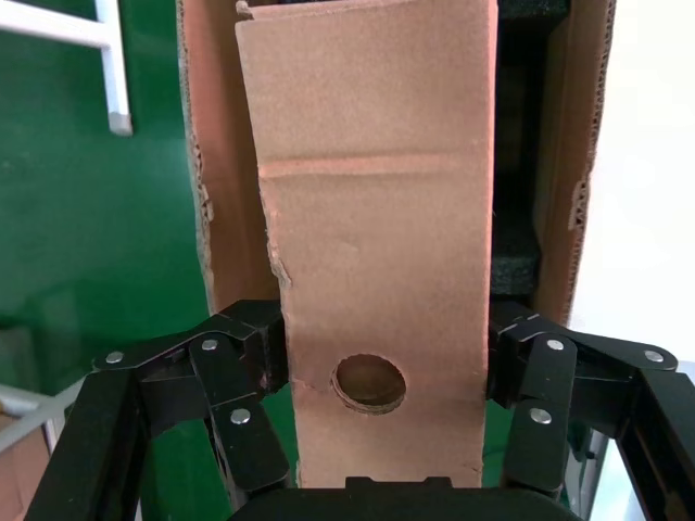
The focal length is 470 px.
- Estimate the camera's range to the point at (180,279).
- 1442 millimetres
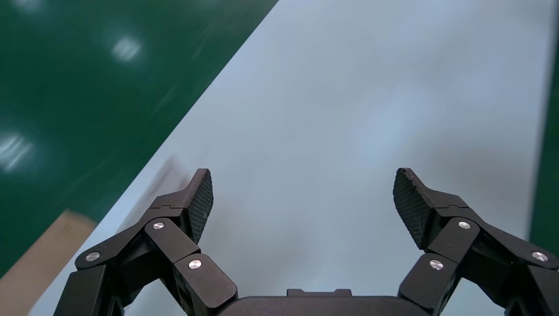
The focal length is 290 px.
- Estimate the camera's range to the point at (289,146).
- 460 millimetres
